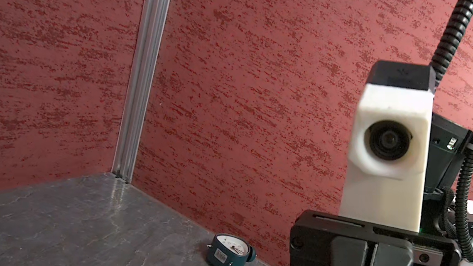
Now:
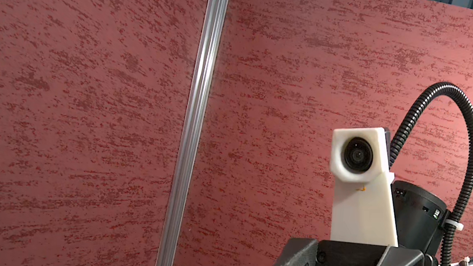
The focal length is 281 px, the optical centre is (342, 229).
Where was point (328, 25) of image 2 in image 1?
out of view
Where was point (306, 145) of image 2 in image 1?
[315, 22]
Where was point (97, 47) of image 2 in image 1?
out of view
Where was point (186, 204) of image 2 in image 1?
[156, 70]
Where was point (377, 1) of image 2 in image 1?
out of view
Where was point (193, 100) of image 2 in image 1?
out of view
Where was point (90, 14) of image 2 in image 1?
out of view
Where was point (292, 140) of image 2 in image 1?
[299, 11]
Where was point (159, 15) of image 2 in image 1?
out of view
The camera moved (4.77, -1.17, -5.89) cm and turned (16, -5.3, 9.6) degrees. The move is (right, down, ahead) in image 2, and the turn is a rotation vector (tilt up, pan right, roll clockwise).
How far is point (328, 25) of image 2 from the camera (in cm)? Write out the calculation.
Match in image 1: out of view, so can't triangulate
Depth ~ 74.3 cm
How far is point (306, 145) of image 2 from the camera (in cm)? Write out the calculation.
Match in image 1: (315, 22)
Lens distortion: small, but non-square pixels can throw off triangulation
Depth ~ 78.1 cm
